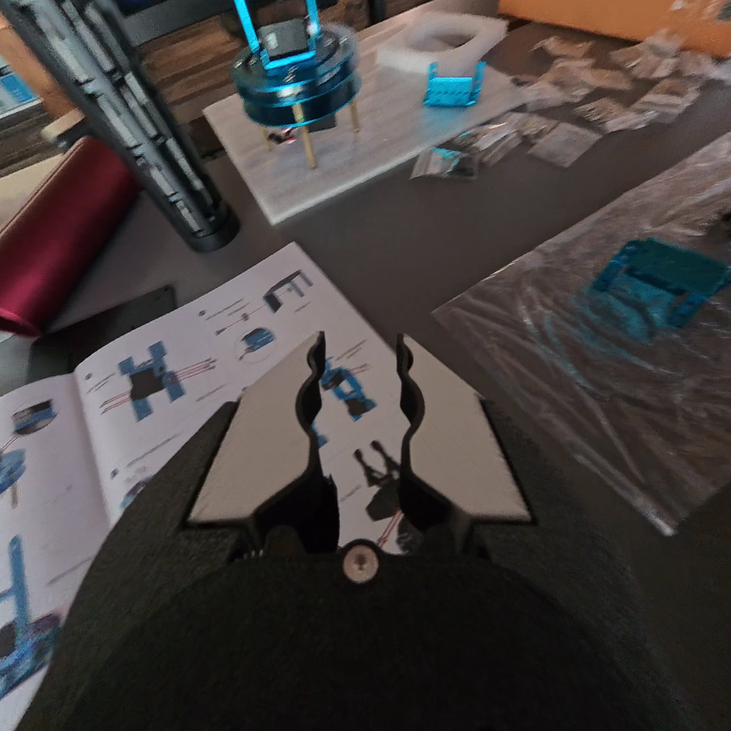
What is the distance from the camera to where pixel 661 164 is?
0.851 feet

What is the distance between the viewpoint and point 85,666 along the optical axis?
0.143ft

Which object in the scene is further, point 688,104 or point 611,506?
point 688,104

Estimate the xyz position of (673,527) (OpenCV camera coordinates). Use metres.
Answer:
(0.153, 0.081, 0.153)

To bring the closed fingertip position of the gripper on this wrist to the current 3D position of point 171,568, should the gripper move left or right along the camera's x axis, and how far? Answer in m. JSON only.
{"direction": "left", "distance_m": 0.034}

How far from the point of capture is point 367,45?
1.409 feet

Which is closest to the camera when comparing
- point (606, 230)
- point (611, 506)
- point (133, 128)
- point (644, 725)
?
point (644, 725)

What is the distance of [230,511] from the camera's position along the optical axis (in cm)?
6.3

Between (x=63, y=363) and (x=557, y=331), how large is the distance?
1.276 feet

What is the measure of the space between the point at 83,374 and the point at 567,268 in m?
0.380

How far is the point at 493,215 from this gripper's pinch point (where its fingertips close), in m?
0.192

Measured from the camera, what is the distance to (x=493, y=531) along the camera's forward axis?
0.060 m

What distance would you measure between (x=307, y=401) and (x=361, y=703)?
6.9cm

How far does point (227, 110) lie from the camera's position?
0.407 metres

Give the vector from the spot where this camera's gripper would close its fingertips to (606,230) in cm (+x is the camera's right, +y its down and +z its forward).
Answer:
(18.7, -9.0, 8.5)

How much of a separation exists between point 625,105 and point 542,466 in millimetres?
415

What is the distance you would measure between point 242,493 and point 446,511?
45mm

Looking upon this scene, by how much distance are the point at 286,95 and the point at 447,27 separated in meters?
0.303

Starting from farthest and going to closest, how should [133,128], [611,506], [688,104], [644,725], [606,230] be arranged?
[688,104] → [606,230] → [133,128] → [611,506] → [644,725]

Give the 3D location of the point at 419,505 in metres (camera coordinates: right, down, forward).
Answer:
(0.013, 0.033, 0.073)

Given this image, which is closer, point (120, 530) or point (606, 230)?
point (120, 530)

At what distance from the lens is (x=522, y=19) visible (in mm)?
409

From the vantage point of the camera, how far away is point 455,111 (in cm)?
33.1

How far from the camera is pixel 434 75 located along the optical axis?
13.22 inches

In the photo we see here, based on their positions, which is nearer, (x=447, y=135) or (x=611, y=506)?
(x=611, y=506)

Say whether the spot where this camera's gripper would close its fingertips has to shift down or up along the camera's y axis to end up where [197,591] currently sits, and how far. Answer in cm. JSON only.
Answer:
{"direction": "down", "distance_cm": 5.0}

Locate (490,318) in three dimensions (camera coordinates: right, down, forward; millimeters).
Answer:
(90, -34, 220)
